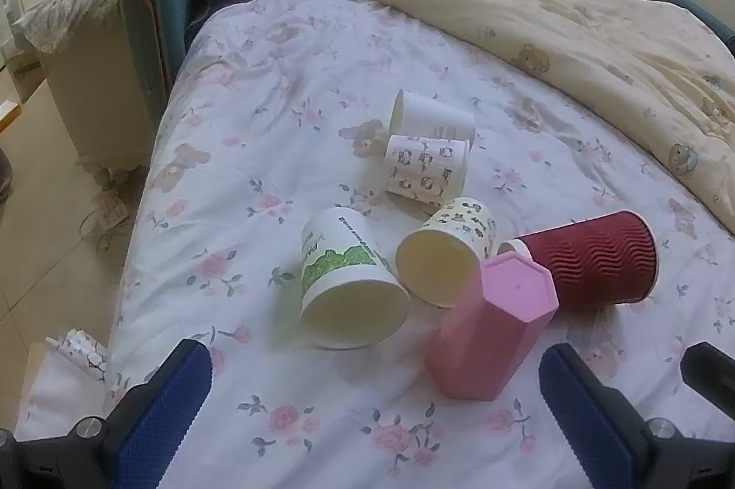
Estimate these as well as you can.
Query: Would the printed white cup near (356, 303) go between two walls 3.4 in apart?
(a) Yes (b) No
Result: a
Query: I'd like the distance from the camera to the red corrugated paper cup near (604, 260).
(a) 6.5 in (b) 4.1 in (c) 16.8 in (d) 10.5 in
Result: d
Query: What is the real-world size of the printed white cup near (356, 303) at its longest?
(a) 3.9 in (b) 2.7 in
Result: a
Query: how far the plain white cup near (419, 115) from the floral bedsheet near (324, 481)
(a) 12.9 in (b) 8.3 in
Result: a
